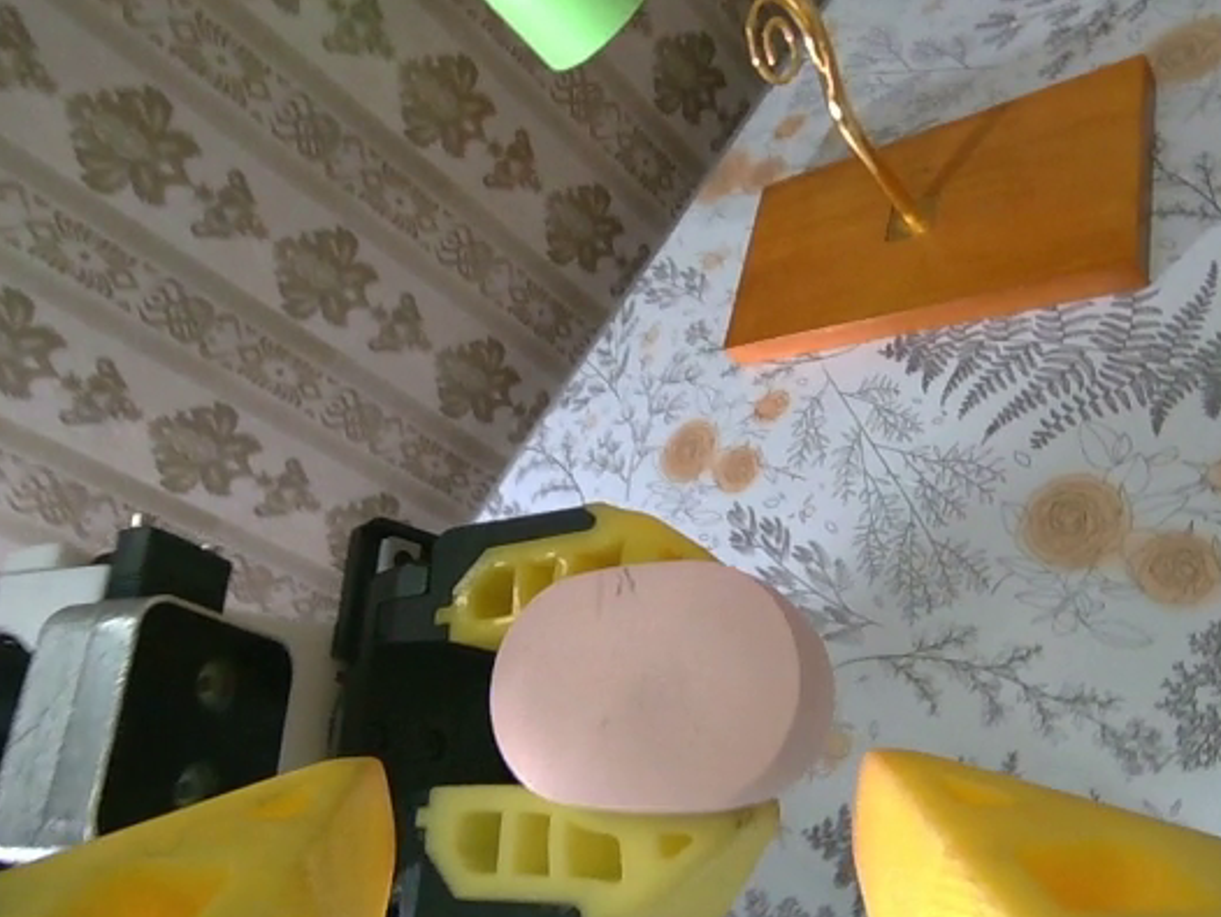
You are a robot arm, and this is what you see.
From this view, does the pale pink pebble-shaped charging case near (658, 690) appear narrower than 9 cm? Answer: yes
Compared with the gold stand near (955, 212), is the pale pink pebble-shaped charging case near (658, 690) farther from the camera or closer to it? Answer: closer
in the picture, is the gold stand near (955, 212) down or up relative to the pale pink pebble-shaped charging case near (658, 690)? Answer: up
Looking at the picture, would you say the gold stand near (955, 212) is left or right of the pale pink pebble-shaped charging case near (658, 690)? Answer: right
